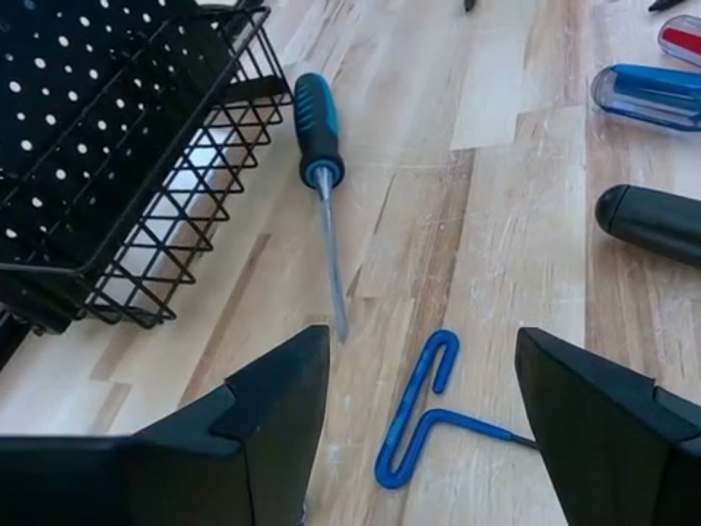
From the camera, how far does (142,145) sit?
0.389 meters

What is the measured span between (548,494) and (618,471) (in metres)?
0.139

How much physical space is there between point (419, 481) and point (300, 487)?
140 millimetres

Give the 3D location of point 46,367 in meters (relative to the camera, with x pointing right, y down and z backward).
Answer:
(-0.220, 0.076, -0.353)

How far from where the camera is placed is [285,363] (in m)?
0.085

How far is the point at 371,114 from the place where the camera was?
389 mm

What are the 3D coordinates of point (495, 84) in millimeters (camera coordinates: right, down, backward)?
(110, -135, -351)

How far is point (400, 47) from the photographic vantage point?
1.434 feet

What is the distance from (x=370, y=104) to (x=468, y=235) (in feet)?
0.585

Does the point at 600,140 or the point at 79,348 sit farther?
the point at 79,348

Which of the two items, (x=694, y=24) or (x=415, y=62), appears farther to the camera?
(x=415, y=62)

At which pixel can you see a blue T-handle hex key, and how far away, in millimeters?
(409, 401), 226 millimeters

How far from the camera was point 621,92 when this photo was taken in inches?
10.74

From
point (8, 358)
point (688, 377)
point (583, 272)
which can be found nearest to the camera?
point (688, 377)

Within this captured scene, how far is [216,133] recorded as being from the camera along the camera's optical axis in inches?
17.52

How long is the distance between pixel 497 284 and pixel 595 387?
0.598 feet

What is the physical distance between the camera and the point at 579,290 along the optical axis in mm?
228

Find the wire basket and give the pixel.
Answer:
(180, 219)

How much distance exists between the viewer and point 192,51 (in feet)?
1.420
